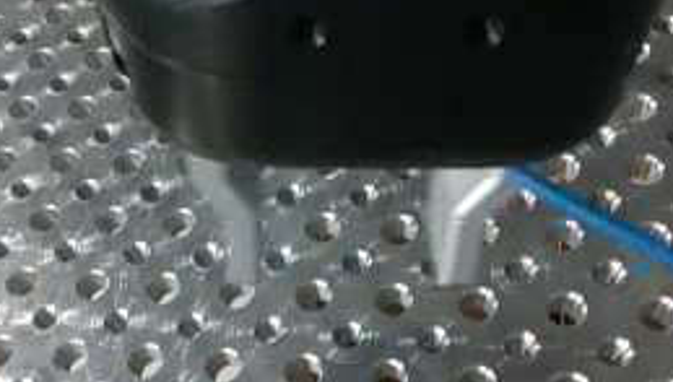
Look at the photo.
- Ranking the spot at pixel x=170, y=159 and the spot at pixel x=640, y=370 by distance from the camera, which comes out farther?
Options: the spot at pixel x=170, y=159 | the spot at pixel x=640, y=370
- the spot at pixel x=170, y=159
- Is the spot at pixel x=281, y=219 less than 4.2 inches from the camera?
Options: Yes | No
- No
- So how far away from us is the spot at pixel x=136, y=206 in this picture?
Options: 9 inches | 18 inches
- 9 inches
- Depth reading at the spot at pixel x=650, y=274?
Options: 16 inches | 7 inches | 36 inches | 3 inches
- 7 inches
